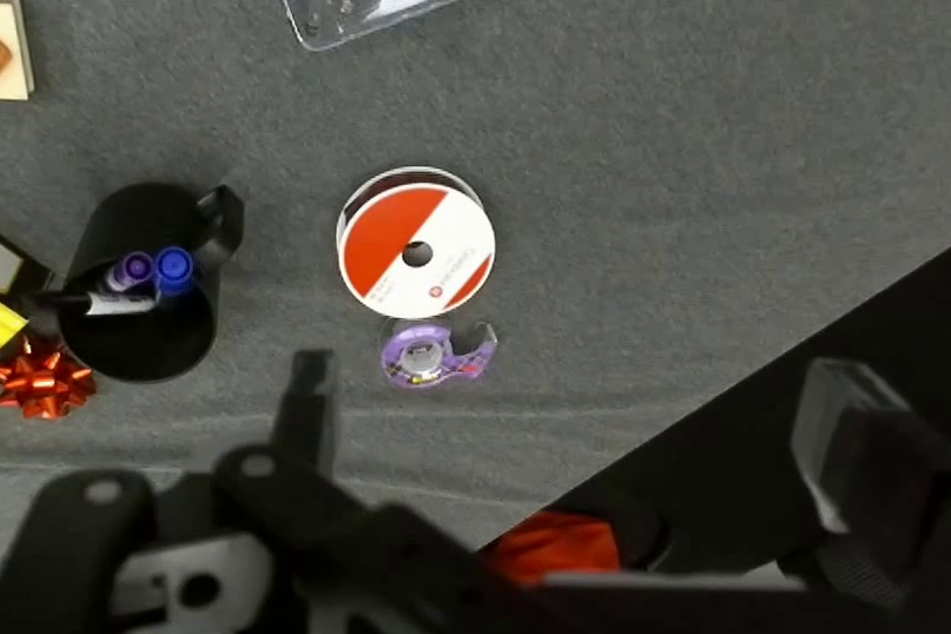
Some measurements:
<question>If the camera were centred on the black cup and should pan to centre the purple tape dispenser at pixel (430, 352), which pan direction would be an error, right or left?</question>
<answer>left</answer>
<question>Laying a cloth over one half of the frame, left or right, which half leaves the black cup covered?</question>
<answer>left</answer>
